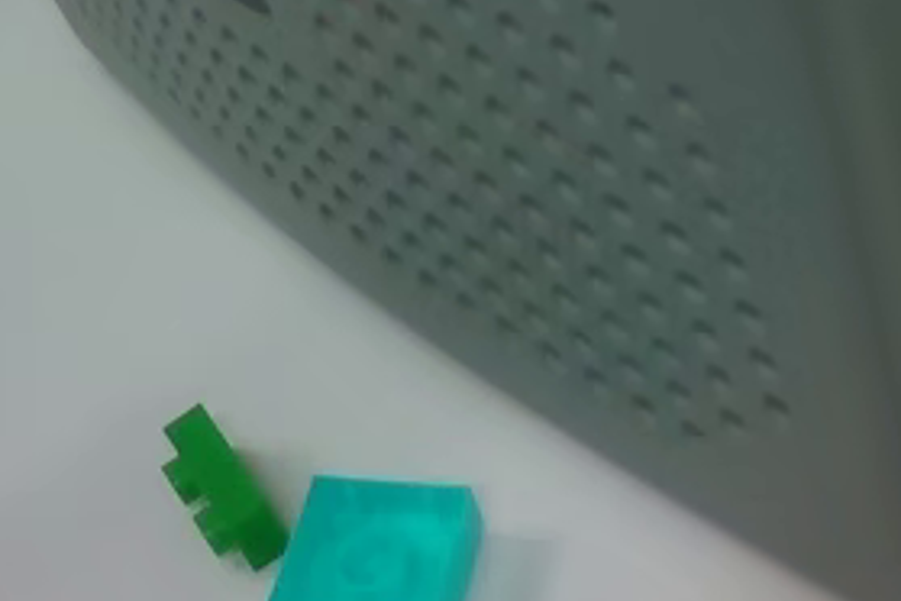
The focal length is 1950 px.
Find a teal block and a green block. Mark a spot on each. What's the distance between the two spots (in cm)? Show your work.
Teal block: at (379, 567), depth: about 35.1 cm
Green block: at (214, 479), depth: about 37.5 cm
Gap in the image plane: about 3.1 cm
Depth gap = 37.5 - 35.1 = 2.4 cm
Distance = sqrt(gap in the image plane^2 + depth gap^2) = sqrt(3.1^2 + 2.4^2) = 3.9 cm
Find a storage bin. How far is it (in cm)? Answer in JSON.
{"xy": [715, 33], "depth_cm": 22.9}
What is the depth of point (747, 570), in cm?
33.4
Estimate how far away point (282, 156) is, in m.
0.38
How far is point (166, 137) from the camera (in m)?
0.48
